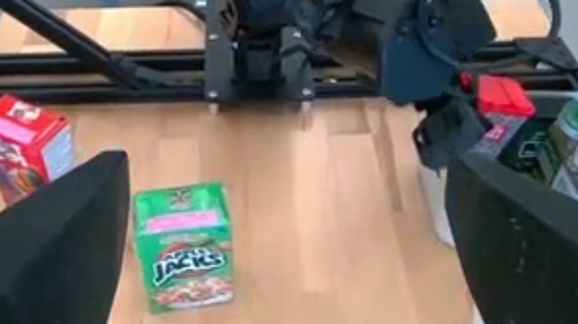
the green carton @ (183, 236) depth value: 48 centimeters
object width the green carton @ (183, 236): 7 centimeters
